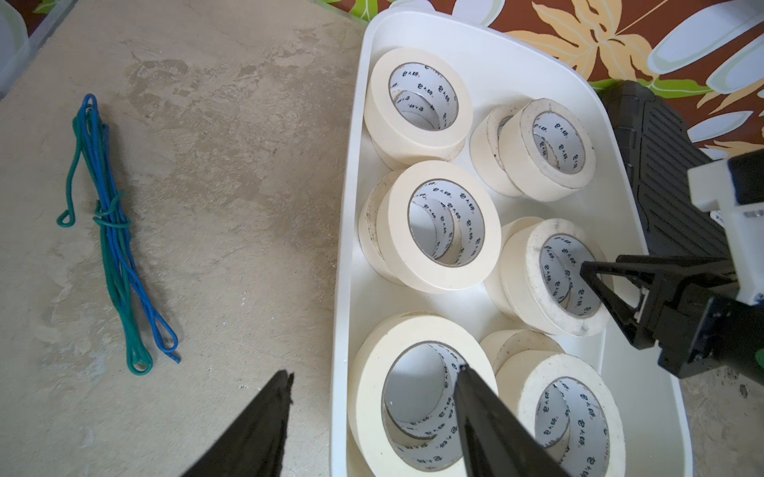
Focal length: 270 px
<question>distance left right from fingers to the art tape roll seen at 407,330?
A. 2.2 centimetres to the left B. 2.2 centimetres to the right</question>
<answer>B</answer>
<question>Work out how far the art tape roll seen at 407,330 is from the camera's viewpoint.
A. 37.9 centimetres B. 20.7 centimetres</question>
<answer>B</answer>
